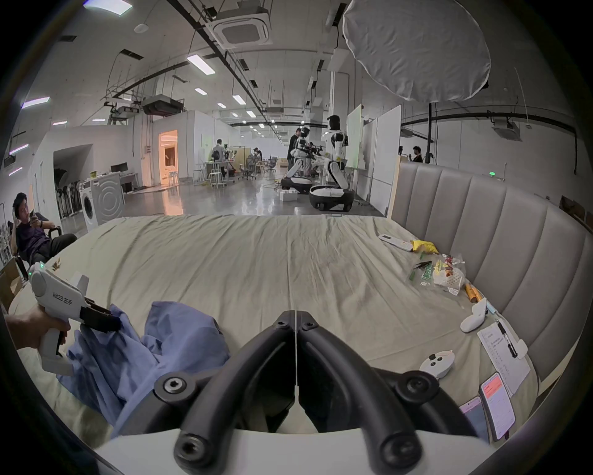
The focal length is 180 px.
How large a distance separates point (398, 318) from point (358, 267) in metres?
0.204

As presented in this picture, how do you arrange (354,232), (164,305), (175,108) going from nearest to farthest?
(164,305) < (354,232) < (175,108)

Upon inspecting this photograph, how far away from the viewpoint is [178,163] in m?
5.456

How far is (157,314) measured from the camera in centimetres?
27.3

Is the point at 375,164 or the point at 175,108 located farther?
the point at 175,108

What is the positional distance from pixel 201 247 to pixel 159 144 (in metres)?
7.750

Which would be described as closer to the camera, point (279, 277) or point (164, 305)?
point (164, 305)

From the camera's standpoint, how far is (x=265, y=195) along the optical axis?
12.473 feet

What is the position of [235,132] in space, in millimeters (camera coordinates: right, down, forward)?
(-2482, -4284, 6045)

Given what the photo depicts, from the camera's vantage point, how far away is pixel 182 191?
14.524 ft

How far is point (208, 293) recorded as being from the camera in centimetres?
36.4

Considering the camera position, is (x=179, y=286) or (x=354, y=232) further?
(x=354, y=232)

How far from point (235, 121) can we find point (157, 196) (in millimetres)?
4441

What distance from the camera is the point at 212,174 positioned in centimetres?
471.9

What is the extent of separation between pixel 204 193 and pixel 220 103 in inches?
183.12

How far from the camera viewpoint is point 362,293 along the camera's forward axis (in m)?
0.392

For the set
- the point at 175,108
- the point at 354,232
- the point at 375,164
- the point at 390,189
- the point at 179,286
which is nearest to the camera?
the point at 179,286

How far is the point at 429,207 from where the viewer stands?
60.5 cm

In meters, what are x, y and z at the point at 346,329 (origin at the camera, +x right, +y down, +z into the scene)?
(0.095, 0.175, 0.298)

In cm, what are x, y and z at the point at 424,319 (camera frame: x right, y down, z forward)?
(28.6, 18.3, 29.7)

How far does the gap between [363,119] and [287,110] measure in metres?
4.393

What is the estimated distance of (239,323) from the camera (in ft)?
0.981

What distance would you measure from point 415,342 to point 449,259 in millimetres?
340
